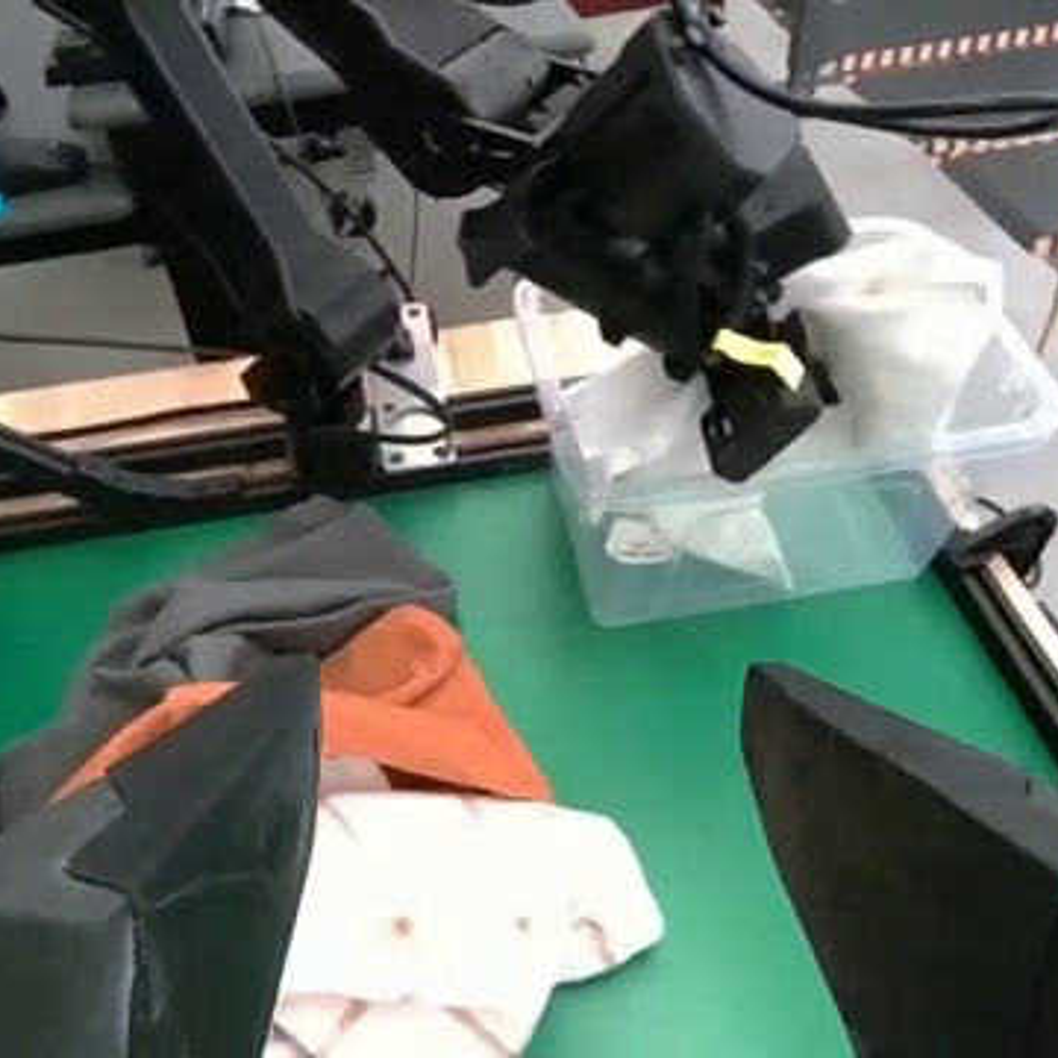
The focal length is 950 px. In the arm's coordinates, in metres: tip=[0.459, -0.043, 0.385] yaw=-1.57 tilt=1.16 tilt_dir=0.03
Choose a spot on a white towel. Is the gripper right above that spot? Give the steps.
White towel: pixel (909, 310)
Going straight down, the gripper lands: below the picture
Error right in the picture ~ 0.202 m
Error up in the picture ~ 0.345 m
Picture right, in the arm's axes = (cos(yaw), sin(yaw)) = (cos(-1.57), sin(-1.57)) = (0.001, -1.000)
Picture up, in the arm's axes = (-sin(yaw), cos(yaw)) = (1.000, 0.001)
Move = error right * picture right + error up * picture up = 0.202 * (0.001, -1.000) + 0.345 * (1.000, 0.001) = (0.345, -0.202) m
Target = tip + move = (0.459, -0.043) + (0.345, -0.202) = (0.804, -0.245) m
Distance to move = sqrt(0.345**2 + (-0.202)**2) = 0.400 m
Lined up (within 0.02 m)? 0.400 >= 0.02, so no
